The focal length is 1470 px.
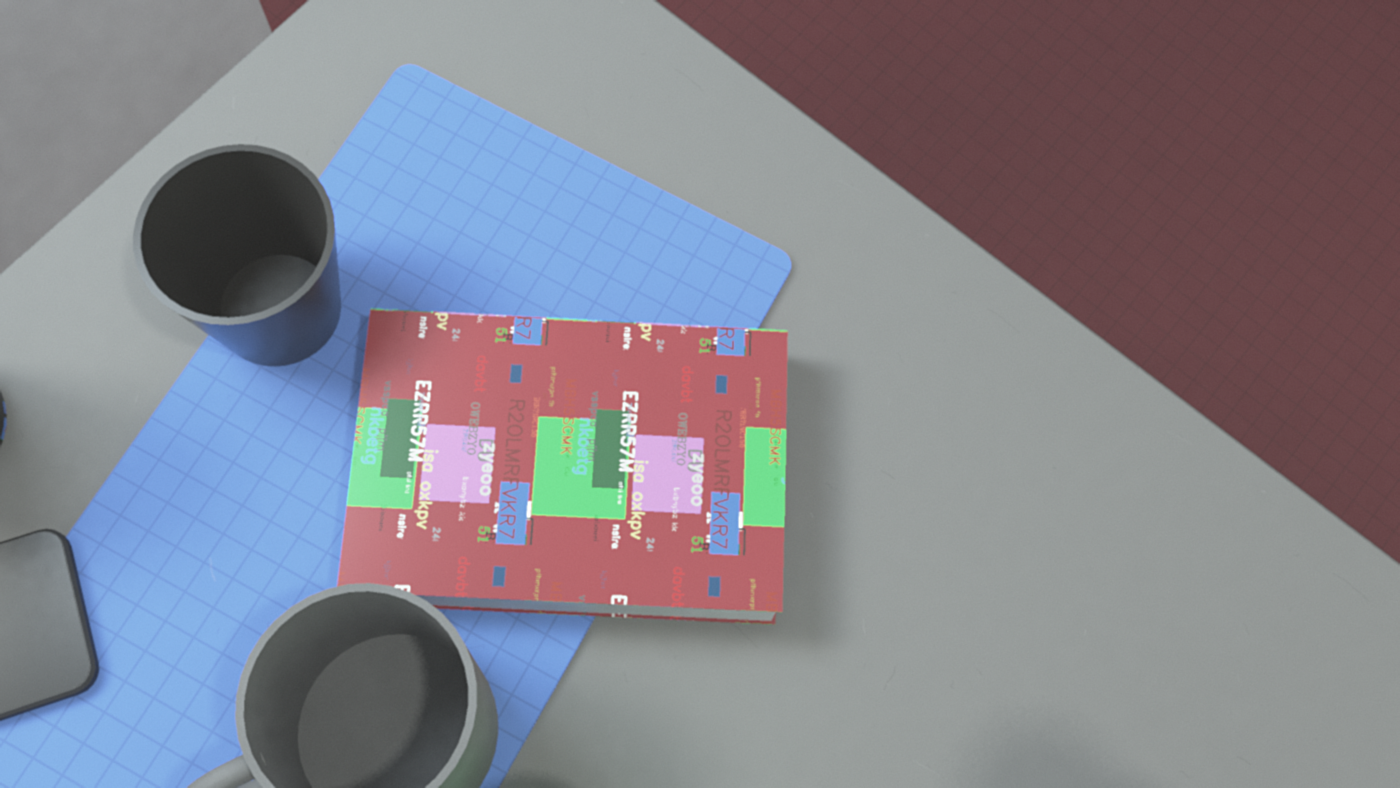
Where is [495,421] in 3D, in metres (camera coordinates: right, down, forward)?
(-0.088, 0.012, 0.634)

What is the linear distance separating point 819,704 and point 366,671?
0.636 ft

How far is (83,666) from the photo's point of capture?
2.014ft

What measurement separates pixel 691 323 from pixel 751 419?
0.226 ft

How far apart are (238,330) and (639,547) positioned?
187 mm

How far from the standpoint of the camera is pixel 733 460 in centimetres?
63.4

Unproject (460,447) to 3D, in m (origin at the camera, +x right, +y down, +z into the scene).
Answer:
(-0.103, 0.023, 0.630)

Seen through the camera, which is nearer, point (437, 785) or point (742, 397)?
point (437, 785)

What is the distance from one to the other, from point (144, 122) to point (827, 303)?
777 millimetres

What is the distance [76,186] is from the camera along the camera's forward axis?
121.9 cm

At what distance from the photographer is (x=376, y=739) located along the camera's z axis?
2.015 feet

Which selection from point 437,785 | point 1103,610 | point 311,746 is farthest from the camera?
point 1103,610

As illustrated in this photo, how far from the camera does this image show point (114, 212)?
69.3 cm

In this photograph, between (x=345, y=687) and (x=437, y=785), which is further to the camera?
(x=345, y=687)

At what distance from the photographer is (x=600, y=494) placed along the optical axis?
626 mm

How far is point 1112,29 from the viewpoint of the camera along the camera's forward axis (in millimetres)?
1843

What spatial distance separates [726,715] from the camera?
63.1 centimetres

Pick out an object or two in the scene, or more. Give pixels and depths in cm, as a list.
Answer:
- book (570,466): 63.0 cm
